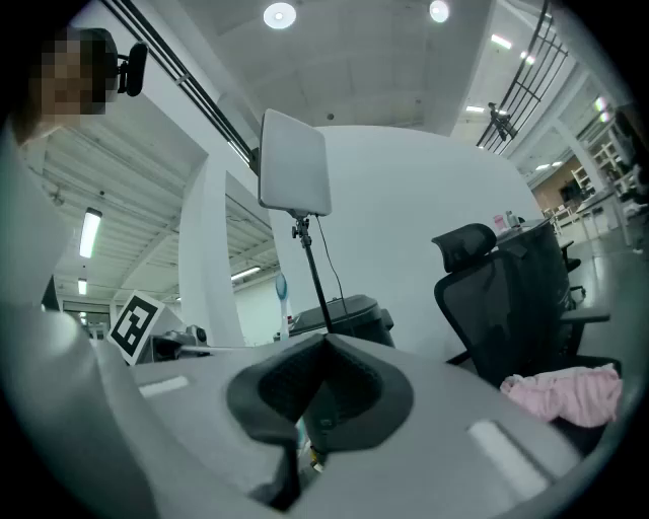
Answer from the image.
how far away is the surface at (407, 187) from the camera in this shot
1.51 m.

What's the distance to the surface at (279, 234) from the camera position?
1.63 m.

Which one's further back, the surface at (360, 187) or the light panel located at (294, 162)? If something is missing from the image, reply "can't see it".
The surface at (360, 187).

